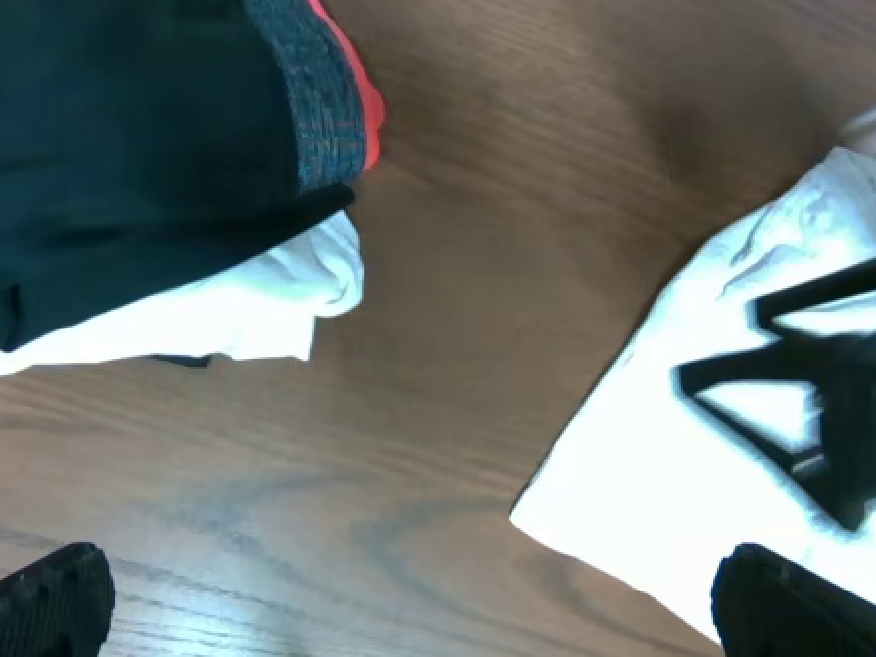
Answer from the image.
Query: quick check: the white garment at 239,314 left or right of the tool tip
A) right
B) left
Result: B
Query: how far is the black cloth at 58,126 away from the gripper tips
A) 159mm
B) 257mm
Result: B
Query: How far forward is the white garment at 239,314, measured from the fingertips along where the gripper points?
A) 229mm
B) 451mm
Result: A
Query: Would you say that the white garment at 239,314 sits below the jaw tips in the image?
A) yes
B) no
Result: B
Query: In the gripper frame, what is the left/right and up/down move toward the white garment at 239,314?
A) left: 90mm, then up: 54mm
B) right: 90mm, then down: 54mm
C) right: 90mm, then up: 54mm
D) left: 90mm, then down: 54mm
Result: D
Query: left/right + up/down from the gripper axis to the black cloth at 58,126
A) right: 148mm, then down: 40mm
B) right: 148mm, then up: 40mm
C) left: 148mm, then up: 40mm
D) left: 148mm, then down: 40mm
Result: C
